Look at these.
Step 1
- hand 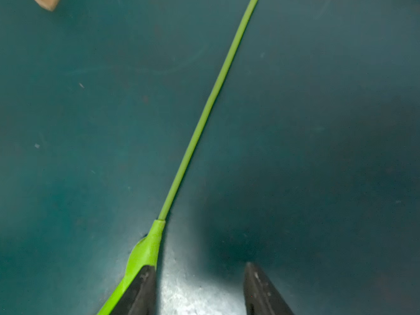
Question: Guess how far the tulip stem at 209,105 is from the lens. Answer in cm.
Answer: Estimated at 14.4 cm.

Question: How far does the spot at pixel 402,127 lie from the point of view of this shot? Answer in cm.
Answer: 13.4 cm.

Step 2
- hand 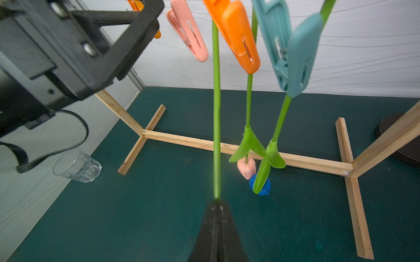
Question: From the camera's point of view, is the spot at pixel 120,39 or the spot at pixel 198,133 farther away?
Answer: Probably the spot at pixel 198,133.

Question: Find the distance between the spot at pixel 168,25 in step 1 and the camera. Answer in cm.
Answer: 15.7 cm or so.

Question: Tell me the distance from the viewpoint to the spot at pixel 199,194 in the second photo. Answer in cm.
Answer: Looks like 38.6 cm.

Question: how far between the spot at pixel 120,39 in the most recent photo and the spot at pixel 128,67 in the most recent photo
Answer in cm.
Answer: 2.9 cm or so.

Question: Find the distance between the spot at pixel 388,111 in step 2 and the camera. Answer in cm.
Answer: Looks like 39.0 cm.

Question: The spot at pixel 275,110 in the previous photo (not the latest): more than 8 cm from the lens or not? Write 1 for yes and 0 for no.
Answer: 1

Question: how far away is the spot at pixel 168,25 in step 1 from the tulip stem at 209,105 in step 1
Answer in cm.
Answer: Looks like 6.7 cm.

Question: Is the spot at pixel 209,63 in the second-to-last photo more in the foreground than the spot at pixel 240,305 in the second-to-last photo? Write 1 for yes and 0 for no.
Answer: 0

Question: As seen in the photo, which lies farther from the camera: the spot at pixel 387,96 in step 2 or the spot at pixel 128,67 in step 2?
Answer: The spot at pixel 387,96 in step 2 is more distant.

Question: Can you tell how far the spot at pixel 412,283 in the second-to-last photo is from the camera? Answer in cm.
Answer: 12.3 cm from the camera.

